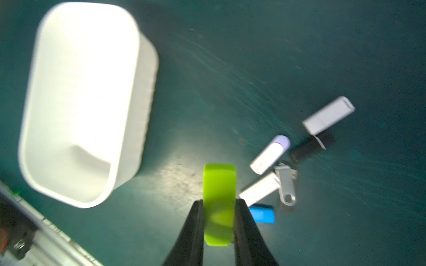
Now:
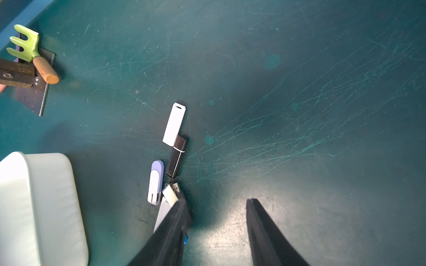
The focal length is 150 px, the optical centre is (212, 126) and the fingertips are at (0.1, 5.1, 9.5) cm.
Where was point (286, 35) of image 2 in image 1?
out of view
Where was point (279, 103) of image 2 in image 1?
out of view
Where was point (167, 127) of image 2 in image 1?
[318, 114]
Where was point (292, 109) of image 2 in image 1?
out of view
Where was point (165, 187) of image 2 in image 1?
[281, 166]
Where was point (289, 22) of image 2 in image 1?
out of view
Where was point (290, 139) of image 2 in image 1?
out of view
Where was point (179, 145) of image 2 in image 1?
[323, 139]
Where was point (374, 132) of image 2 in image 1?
out of view
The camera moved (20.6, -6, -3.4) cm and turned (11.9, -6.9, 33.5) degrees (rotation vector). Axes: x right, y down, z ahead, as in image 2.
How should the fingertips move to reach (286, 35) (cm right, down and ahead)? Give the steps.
Same point in image 1: out of view, so can't triangulate
Depth by eye ≈ 17.4 cm
Right of the camera ≈ 8.6 cm
Down from the camera ≈ -9.9 cm
Offset = (right, down, depth) - fingertips = (8.6, -9.9, 17.4) - (0.1, 5.1, 9.5) = (8.5, -15.0, 7.9) cm
Is that point where the fingertips would close? no
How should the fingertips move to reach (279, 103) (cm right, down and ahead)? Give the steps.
Same point in image 1: out of view, so can't triangulate
Depth by eye ≈ 17.3 cm
Right of the camera ≈ 7.7 cm
Down from the camera ≈ -2.5 cm
Offset = (right, down, depth) - fingertips = (7.7, -2.5, 17.3) - (0.1, 5.1, 9.5) = (7.6, -7.6, 7.8) cm
Is that point where the fingertips would close? no
